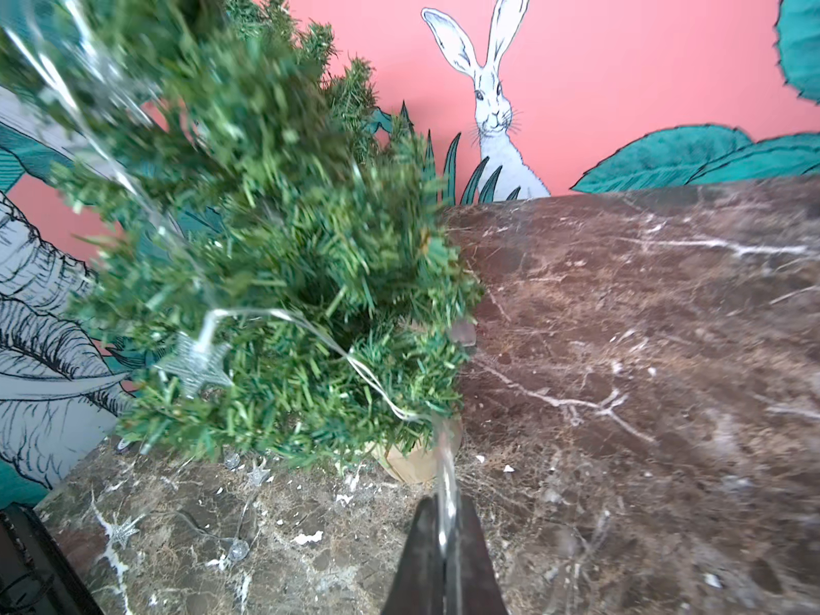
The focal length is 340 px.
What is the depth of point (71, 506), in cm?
46.9
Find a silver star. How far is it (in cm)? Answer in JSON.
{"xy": [196, 366], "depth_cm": 15.7}
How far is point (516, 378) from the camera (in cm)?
37.4
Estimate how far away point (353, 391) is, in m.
0.177
